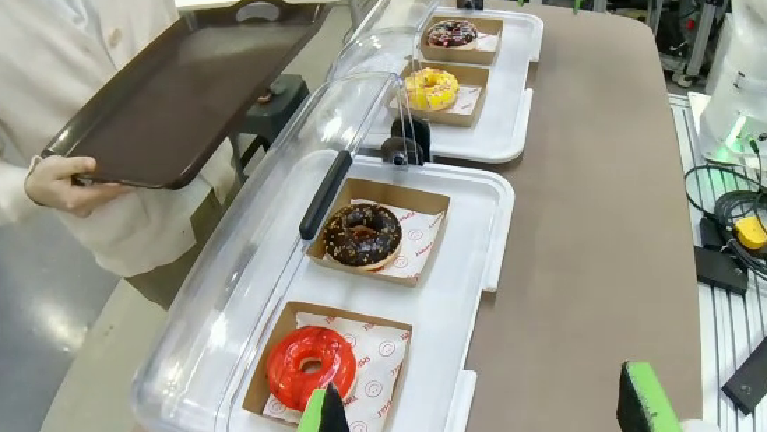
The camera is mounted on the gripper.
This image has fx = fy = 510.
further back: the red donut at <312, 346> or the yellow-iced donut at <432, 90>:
yellow-iced donut
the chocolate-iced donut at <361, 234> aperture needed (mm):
88
